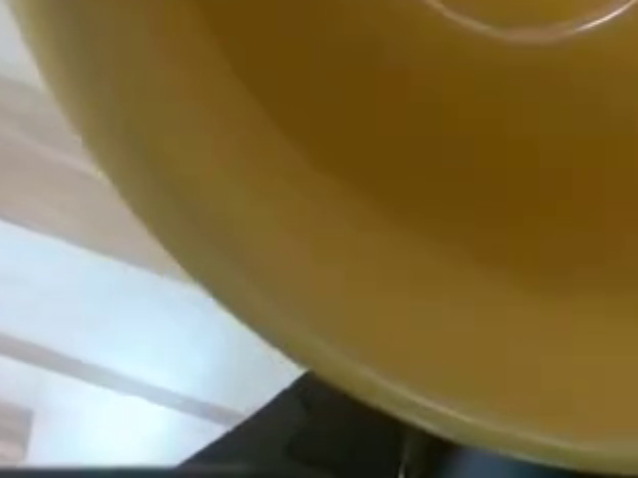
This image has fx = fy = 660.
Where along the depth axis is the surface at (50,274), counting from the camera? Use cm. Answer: In this image, the depth of the surface at (50,274) is roughly 19cm.
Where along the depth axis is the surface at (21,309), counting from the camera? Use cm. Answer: In this image, the depth of the surface at (21,309) is roughly 19cm.
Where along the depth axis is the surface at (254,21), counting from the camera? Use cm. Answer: In this image, the depth of the surface at (254,21) is roughly 10cm.
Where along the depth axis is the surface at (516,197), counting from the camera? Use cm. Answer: In this image, the depth of the surface at (516,197) is roughly 9cm.
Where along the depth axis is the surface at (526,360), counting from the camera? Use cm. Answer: In this image, the depth of the surface at (526,360) is roughly 6cm.
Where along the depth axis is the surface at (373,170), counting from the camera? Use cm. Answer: In this image, the depth of the surface at (373,170) is roughly 9cm.
